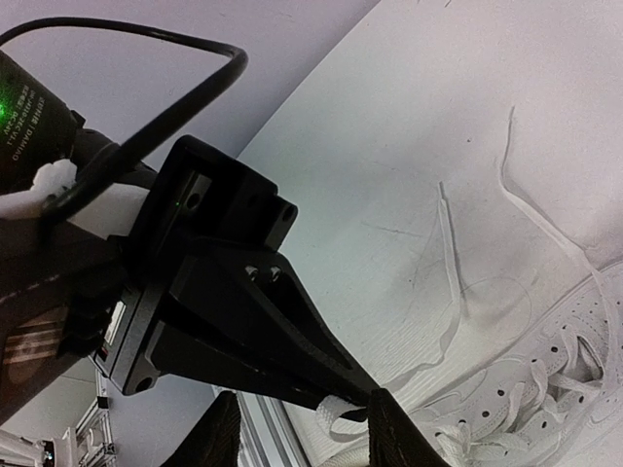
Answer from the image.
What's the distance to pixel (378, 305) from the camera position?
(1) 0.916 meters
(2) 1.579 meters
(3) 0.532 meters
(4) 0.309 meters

4

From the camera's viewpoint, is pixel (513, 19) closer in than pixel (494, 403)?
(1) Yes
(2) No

2

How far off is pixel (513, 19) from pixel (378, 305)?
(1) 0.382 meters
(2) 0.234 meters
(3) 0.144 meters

1

